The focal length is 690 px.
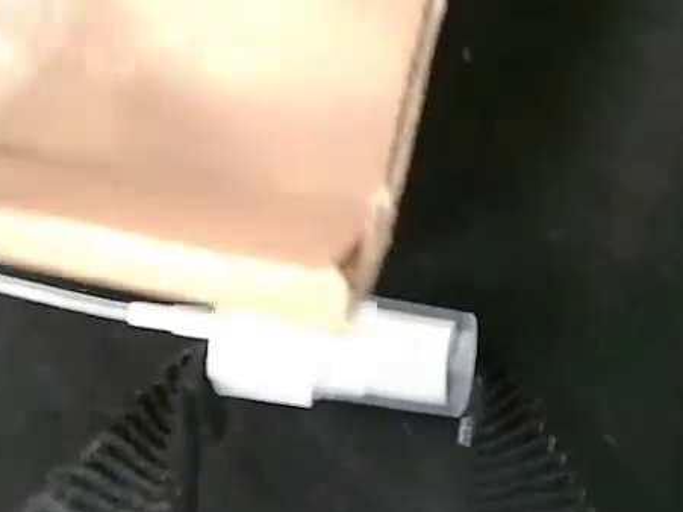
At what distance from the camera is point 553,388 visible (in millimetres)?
124

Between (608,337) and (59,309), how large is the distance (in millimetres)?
106

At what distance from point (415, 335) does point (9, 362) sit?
0.275ft

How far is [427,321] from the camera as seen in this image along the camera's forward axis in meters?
0.120

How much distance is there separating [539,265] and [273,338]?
0.162 feet

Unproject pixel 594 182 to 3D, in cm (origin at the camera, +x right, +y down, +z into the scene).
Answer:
(4.3, -1.2, 11.8)

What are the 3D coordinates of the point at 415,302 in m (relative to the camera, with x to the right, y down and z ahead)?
(0.014, 0.009, 0.127)

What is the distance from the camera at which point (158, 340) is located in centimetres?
13.7

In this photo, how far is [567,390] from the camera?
4.86 inches

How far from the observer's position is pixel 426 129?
0.124 meters

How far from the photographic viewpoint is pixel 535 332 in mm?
123

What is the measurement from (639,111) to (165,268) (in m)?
0.081

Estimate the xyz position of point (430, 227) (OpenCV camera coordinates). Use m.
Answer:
(0.016, -0.005, 0.123)

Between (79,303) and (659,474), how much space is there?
11.5 cm

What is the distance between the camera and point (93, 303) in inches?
5.47

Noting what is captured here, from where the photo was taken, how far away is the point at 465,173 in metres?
0.121

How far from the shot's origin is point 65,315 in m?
0.138
